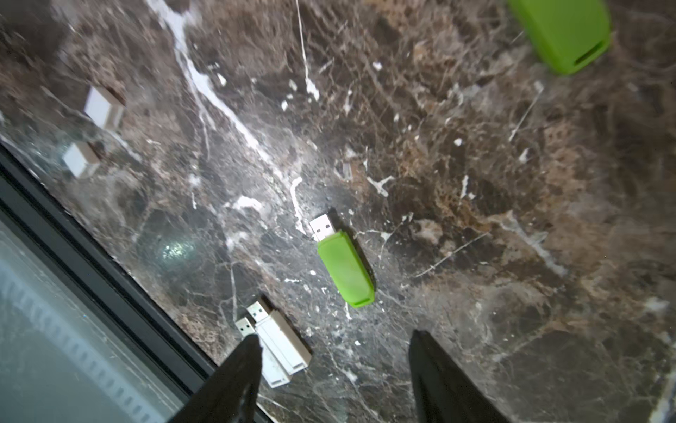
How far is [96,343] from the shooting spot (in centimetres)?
21.0

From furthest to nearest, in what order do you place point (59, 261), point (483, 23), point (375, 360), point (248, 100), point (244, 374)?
point (59, 261), point (375, 360), point (248, 100), point (483, 23), point (244, 374)

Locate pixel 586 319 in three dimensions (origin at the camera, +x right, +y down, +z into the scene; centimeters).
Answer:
(12.8, 5.3, 12.2)

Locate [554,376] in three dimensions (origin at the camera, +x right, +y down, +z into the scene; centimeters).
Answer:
(12.2, 8.7, 13.3)

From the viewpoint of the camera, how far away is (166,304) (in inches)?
7.30

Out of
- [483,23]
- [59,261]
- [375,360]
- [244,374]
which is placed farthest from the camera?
[59,261]

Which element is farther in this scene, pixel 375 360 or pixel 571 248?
pixel 375 360

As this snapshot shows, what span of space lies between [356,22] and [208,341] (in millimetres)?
223

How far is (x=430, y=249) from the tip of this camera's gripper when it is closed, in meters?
0.068

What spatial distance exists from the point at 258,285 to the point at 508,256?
0.492ft

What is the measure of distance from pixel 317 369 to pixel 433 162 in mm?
151

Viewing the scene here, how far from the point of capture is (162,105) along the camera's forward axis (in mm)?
143

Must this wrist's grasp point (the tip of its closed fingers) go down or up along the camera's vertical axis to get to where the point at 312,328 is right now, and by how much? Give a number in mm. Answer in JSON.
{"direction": "down", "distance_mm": 24}

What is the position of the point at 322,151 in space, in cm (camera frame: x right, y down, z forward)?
(-0.8, -3.0, 12.9)

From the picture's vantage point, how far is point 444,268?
131mm

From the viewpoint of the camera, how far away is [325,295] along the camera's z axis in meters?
0.152

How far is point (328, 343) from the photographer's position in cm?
16.1

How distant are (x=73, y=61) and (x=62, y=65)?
0.41 inches

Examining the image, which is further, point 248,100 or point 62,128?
point 62,128

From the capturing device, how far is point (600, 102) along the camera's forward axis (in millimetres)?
99

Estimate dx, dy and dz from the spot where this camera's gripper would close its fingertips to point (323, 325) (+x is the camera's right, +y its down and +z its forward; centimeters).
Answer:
(-1.0, 2.1, 6.3)

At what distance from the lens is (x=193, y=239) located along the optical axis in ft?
0.536

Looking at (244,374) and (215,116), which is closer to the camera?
(244,374)

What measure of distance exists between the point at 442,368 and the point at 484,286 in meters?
0.074

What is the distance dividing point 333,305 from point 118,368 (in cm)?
21.7

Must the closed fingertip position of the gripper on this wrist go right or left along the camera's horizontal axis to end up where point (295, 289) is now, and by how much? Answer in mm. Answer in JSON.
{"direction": "left", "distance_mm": 28}

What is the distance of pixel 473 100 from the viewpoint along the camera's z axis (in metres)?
0.108
